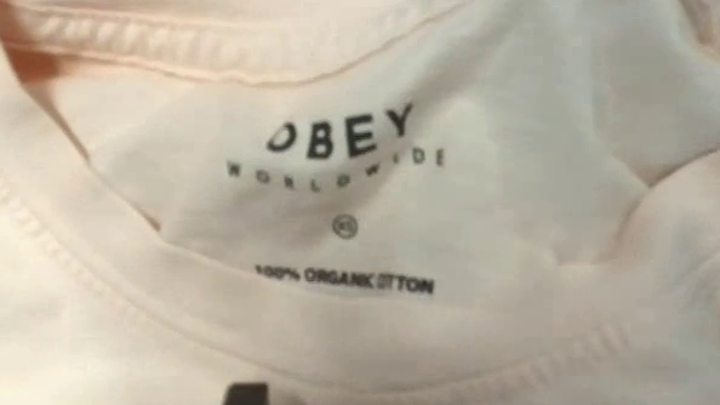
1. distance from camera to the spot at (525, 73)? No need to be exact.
0.15 meters
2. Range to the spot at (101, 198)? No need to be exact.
0.16 meters
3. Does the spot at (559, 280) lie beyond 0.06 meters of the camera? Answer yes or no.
Yes
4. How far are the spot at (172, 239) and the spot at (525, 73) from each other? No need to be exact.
0.07 meters
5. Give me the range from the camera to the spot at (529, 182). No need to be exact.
0.15 meters
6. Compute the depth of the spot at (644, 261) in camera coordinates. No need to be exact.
0.15 meters
